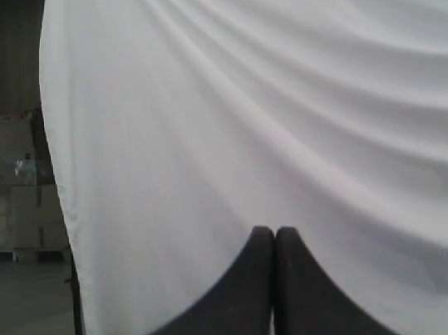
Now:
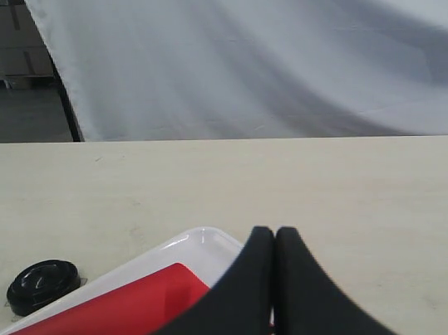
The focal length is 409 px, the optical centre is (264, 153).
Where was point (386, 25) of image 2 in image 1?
[382, 238]
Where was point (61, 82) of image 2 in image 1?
[76, 277]
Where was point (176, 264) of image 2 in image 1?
out of view
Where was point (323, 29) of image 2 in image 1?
[325, 239]
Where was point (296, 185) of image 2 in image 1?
out of view
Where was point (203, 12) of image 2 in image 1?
[218, 220]
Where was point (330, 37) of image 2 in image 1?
[332, 246]
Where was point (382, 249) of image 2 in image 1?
out of view
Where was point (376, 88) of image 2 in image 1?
[379, 296]
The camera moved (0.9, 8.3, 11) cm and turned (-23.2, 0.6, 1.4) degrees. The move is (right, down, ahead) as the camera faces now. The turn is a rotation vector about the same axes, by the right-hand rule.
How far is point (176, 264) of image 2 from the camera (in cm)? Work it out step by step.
Match in image 1: out of view, so can't triangulate
Depth by eye: about 41.2 cm
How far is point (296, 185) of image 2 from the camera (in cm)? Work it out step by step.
Match in image 1: out of view, so can't triangulate
Depth by eye: about 56.3 cm
